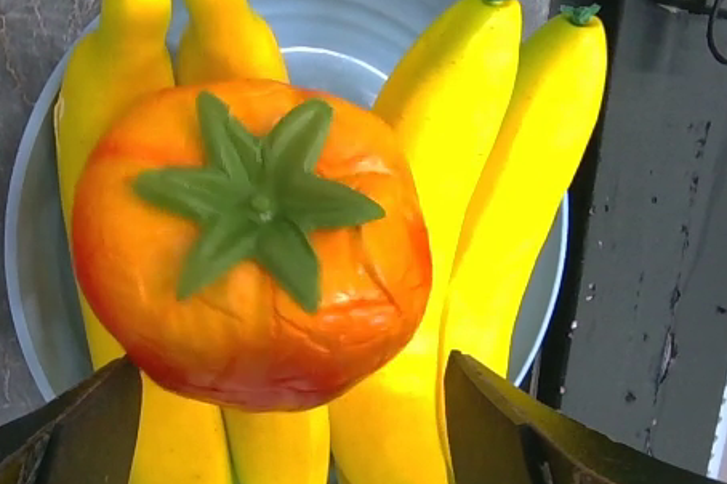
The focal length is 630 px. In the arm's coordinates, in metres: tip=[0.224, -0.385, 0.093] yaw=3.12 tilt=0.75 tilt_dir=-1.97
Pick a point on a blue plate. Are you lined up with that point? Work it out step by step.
Blue plate: at (346, 0)
Going straight down, the gripper lands at: (293, 370)
Error right in the picture ~ 0.043 m
Error up in the picture ~ 0.103 m
Picture right, in the arm's axes = (cos(yaw), sin(yaw)) = (cos(3.12), sin(3.12)) = (-1.000, 0.022)
Picture up, in the arm's axes = (-sin(yaw), cos(yaw)) = (-0.022, -1.000)
Move = error right * picture right + error up * picture up = 0.043 * (-1.000, 0.022) + 0.103 * (-0.022, -1.000) = (-0.045, -0.102) m
Target = tip + move = (0.224, -0.385) + (-0.045, -0.102) = (0.179, -0.487) m
Distance to move = sqrt((-0.045)**2 + (-0.102)**2) = 0.111 m
Lined up (within 0.02 m)? 0.111 >= 0.02, so no
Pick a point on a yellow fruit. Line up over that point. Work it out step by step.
Yellow fruit: at (229, 42)
Going straight down, the gripper lands at: (293, 370)
Error right in the picture ~ -0.010 m
Error up in the picture ~ 0.076 m
Picture right, in the arm's axes = (cos(yaw), sin(yaw)) = (cos(3.12), sin(3.12)) = (-1.000, 0.022)
Picture up, in the arm's axes = (-sin(yaw), cos(yaw)) = (-0.022, -1.000)
Move = error right * picture right + error up * picture up = -0.010 * (-1.000, 0.022) + 0.076 * (-0.022, -1.000) = (0.008, -0.076) m
Target = tip + move = (0.224, -0.385) + (0.008, -0.076) = (0.232, -0.461) m
Distance to move = sqrt(0.008**2 + (-0.076)**2) = 0.076 m
Already lined up (within 0.02 m)? 0.076 >= 0.02, so no
